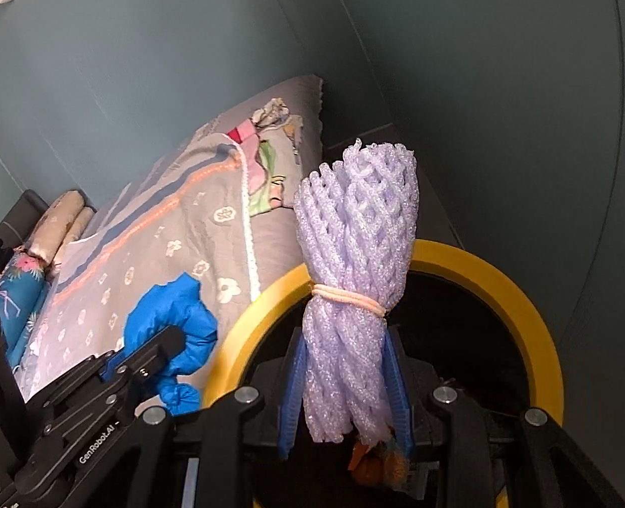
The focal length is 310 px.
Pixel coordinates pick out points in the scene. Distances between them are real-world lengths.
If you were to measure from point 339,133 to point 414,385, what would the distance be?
5.661 ft

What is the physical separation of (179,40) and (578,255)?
177.5 cm

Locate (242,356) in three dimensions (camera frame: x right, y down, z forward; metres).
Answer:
(-0.066, 0.094, 0.270)

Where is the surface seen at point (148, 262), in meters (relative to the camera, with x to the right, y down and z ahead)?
(-0.372, 0.018, 0.630)

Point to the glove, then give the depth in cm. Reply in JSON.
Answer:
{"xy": [175, 323], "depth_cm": 18.3}

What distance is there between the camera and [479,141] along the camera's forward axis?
418mm

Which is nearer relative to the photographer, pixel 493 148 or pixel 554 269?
pixel 554 269

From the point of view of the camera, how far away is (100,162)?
5.485ft

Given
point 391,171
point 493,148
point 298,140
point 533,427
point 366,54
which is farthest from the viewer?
point 366,54

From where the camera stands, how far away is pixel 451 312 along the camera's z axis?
0.809 ft

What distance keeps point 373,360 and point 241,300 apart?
32.5 centimetres

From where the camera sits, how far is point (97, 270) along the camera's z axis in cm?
83.2

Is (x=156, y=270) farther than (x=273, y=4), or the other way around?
(x=273, y=4)

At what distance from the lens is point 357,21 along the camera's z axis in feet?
3.58

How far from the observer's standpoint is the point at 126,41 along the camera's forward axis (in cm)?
115.5

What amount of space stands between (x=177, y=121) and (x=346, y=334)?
182.2cm

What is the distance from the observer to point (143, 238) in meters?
0.74

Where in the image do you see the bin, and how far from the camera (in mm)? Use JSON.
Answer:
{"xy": [534, 313], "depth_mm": 166}

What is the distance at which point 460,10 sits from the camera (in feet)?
0.81
